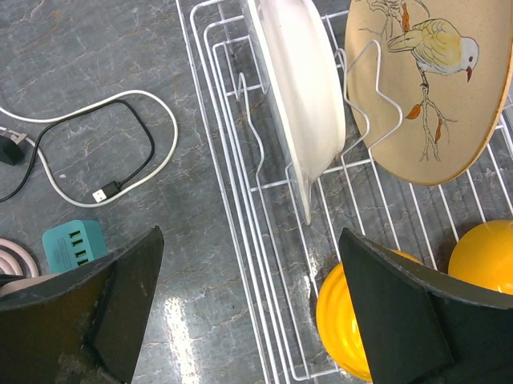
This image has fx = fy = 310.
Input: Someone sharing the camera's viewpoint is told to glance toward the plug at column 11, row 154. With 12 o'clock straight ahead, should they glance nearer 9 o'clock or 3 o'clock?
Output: 9 o'clock
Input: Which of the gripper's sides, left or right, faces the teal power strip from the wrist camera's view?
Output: left
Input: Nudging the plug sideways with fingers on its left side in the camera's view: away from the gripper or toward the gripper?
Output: toward the gripper
